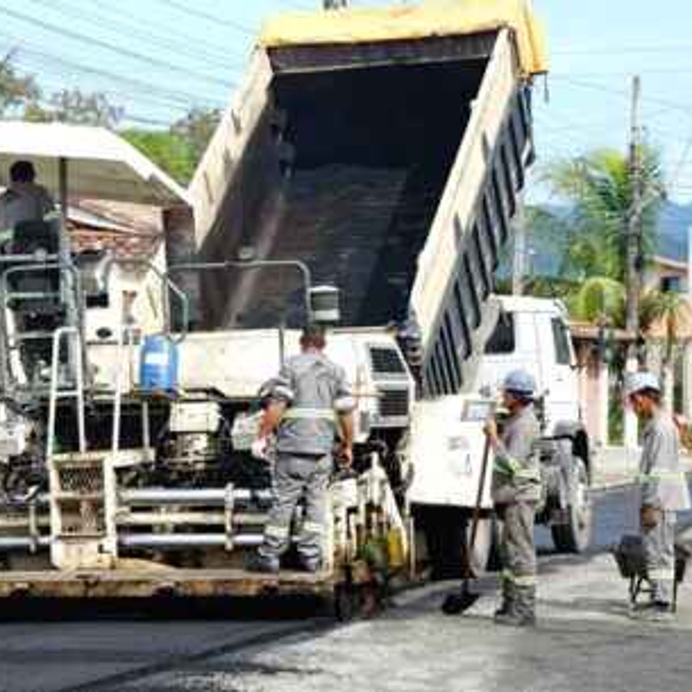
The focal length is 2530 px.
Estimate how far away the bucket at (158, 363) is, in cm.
1571.1
